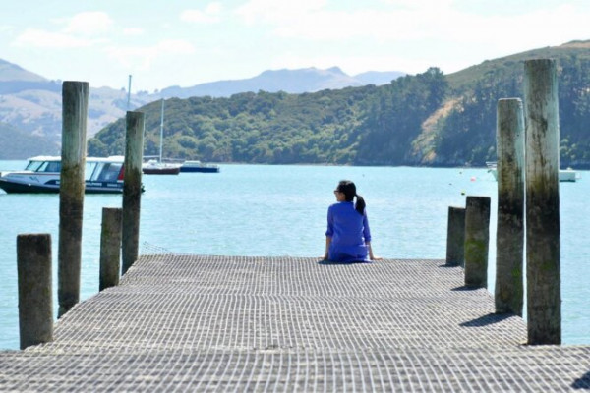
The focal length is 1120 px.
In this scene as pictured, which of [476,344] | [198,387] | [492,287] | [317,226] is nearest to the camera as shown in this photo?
[198,387]

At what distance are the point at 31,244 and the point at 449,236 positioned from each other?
26.6 ft

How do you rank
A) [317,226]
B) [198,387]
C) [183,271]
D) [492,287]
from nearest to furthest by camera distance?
[198,387] → [183,271] → [492,287] → [317,226]

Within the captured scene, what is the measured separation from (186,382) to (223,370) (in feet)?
1.30

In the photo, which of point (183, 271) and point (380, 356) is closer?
point (380, 356)

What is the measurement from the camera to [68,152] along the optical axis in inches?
544

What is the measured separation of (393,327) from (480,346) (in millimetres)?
1214

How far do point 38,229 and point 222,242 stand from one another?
30.4 ft

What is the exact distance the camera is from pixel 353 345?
31.3ft

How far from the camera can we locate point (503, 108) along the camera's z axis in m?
12.7

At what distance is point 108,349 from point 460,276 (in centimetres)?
697

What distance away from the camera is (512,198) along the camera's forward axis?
487 inches

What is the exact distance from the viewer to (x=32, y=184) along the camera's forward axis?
2488 inches

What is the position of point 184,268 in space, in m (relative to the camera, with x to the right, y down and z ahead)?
(-1.56, 1.02, 15.84)

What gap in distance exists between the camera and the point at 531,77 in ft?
32.8

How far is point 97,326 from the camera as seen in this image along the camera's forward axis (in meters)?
10.3

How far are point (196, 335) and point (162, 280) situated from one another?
4.66 meters

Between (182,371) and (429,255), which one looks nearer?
(182,371)

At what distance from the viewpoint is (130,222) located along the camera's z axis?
17.0m

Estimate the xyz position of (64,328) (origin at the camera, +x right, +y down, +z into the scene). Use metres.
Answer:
(-2.10, 1.20, 10.22)

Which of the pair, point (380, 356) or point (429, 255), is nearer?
point (380, 356)

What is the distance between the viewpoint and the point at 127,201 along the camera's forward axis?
1717cm

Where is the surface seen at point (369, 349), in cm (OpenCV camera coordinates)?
(57, 118, 866)
